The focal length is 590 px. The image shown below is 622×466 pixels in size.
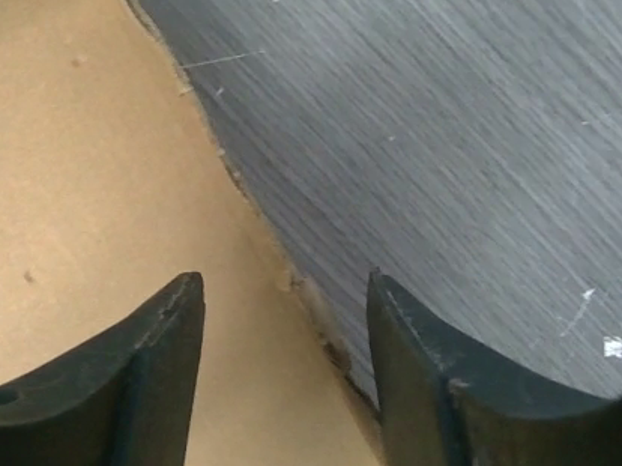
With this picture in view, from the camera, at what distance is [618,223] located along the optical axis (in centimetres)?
19.5

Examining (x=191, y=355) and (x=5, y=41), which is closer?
(x=191, y=355)

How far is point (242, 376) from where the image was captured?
18.8 centimetres

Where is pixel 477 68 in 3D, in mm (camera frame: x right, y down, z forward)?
(53, -53, 190)

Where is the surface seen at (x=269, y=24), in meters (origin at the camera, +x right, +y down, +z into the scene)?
(-0.013, -0.066, 0.185)

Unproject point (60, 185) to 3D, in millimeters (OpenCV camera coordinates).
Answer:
(-79, -15, 182)

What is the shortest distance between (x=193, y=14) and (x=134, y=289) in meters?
0.089

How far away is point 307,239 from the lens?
0.617 ft

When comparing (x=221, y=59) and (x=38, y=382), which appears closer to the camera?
(x=38, y=382)

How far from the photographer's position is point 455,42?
0.620 feet

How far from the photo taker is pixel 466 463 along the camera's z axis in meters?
0.066

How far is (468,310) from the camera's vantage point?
0.193m

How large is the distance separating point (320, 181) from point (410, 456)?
0.106 metres

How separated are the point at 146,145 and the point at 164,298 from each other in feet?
0.252

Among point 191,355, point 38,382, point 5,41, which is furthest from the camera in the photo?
point 5,41

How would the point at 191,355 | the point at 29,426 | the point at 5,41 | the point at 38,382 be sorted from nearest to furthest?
the point at 29,426
the point at 38,382
the point at 191,355
the point at 5,41

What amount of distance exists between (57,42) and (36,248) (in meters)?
0.065

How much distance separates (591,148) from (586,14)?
0.143 ft

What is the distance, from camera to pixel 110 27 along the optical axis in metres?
0.181

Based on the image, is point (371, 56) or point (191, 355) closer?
point (191, 355)

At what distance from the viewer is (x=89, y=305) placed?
18.4 cm

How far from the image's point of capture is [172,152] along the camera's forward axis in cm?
18.4

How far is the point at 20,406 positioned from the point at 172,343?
0.139ft
